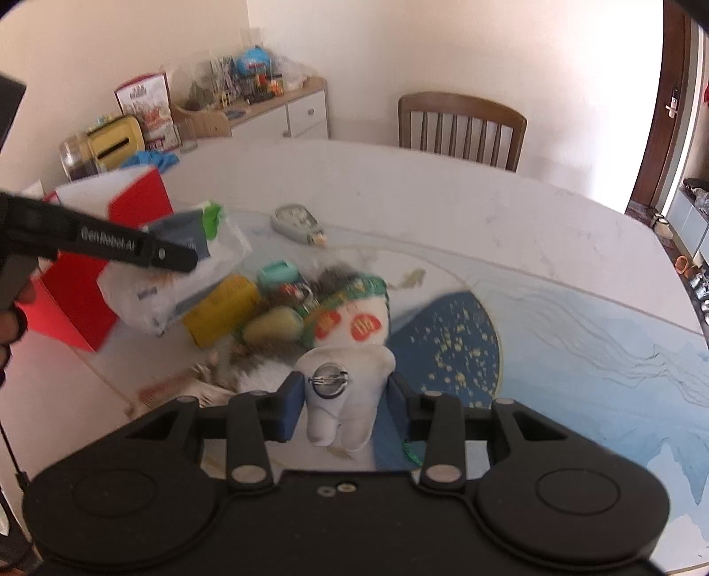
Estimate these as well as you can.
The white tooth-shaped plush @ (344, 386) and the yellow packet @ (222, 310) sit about 0.166 meters from each other.
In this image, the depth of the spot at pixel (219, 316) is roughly 0.259 meters.
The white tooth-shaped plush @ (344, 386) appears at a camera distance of 0.132 meters.
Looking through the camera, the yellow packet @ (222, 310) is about 0.260 meters away.
